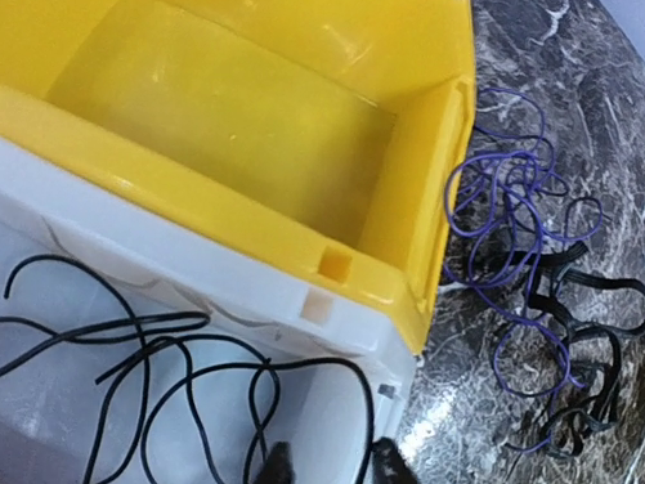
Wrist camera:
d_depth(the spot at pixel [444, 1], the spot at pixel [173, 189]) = 0.052m
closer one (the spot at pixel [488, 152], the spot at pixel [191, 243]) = the spot at pixel [191, 243]
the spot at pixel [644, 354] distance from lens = 0.248m
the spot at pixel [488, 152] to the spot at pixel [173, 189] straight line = 0.189m
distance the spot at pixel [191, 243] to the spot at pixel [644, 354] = 0.311m
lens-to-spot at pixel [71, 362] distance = 0.135m
